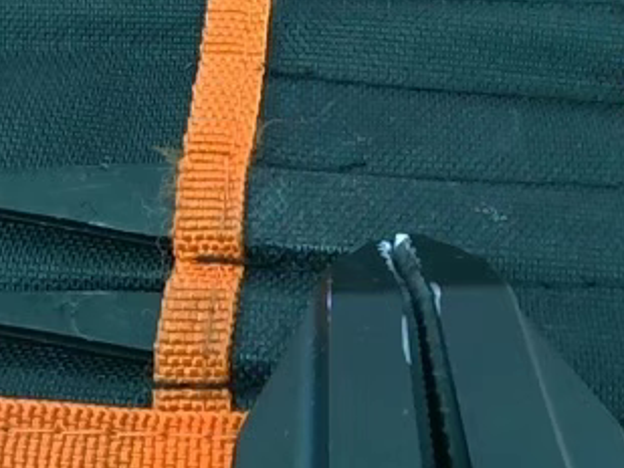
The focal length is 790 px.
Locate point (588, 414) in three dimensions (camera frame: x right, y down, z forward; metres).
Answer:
(0.023, 0.015, 0.066)

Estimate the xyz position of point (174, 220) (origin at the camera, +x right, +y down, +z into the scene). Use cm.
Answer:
(-1.9, -0.2, 10.7)

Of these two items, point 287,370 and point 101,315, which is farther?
point 101,315

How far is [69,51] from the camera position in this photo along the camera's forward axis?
130 mm

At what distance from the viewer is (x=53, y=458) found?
3.82 inches

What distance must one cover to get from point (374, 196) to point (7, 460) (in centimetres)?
5.8

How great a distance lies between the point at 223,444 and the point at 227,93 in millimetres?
52

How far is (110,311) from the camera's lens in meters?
0.103

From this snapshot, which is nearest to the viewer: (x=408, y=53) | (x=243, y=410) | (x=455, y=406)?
(x=455, y=406)

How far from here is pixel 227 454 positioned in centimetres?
9.2

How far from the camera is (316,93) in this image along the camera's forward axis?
0.394ft

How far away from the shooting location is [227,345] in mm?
100

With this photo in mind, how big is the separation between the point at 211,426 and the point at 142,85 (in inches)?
2.22

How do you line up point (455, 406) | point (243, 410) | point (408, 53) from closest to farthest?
1. point (455, 406)
2. point (243, 410)
3. point (408, 53)

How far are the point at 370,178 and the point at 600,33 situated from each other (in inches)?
1.76

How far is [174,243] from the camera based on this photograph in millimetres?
106

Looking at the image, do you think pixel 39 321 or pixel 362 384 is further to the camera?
pixel 39 321

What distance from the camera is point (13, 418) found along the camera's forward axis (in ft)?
0.324

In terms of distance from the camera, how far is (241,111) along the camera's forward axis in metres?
0.117

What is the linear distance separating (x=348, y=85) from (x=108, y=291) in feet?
0.155

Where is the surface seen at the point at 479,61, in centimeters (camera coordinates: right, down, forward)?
(2.6, -2.7, 12.2)
